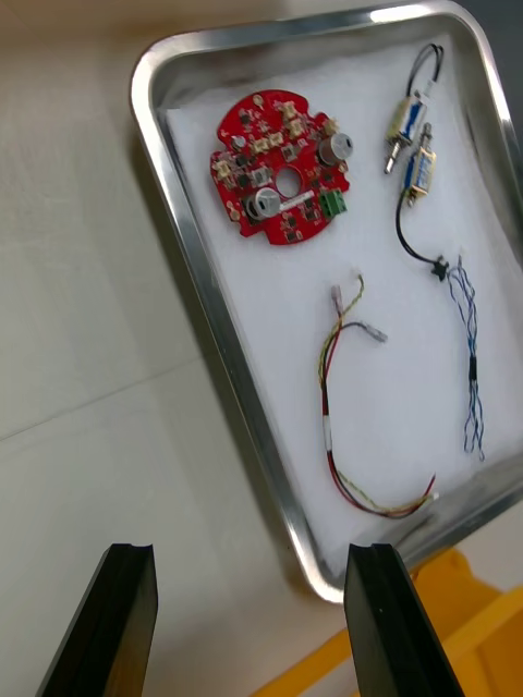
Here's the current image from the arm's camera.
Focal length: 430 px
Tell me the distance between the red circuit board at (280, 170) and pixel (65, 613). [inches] 11.1 inches
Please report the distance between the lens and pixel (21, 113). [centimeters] 22.5 centimeters
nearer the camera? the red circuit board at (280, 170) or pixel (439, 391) The red circuit board at (280, 170)
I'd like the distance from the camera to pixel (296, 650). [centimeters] 28.2 centimeters
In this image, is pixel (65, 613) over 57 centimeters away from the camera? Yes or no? No
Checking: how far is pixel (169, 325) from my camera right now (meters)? 0.252 meters
